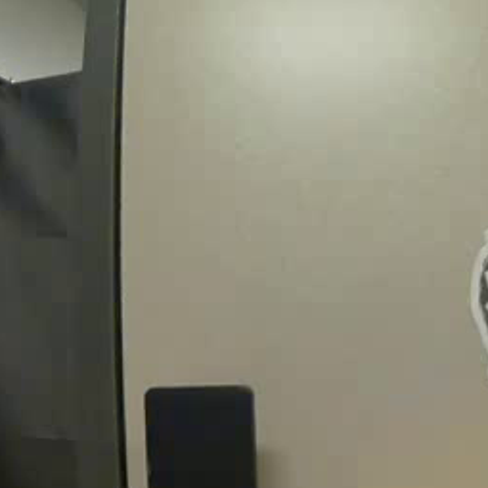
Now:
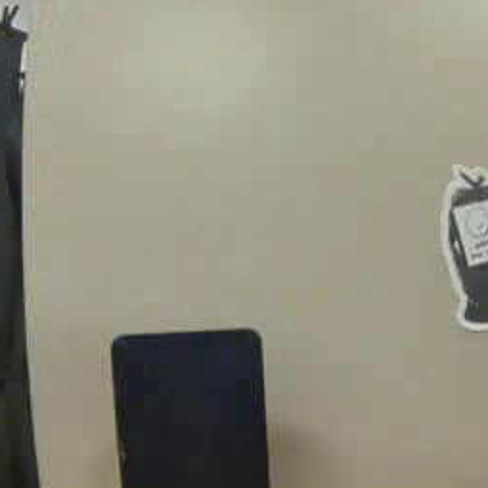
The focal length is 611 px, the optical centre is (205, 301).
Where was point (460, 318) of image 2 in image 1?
out of view
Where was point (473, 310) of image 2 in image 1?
out of view
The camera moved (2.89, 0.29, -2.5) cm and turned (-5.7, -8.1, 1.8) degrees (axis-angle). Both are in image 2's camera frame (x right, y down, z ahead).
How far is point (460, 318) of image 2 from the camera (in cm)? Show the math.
In image 1: out of view, so can't triangulate
Depth ≈ 16.3 cm
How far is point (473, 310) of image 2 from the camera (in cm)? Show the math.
In image 1: out of view, so can't triangulate
Depth ≈ 16.3 cm
